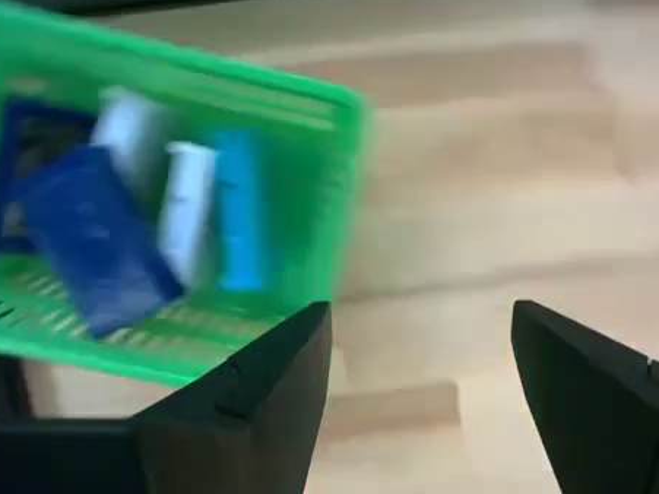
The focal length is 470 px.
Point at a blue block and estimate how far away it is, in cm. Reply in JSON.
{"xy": [91, 233], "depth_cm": 16.0}
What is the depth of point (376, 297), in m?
0.218
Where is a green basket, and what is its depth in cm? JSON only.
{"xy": [0, 48], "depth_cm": 17.0}
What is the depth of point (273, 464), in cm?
6.7
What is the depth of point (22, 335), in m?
0.164
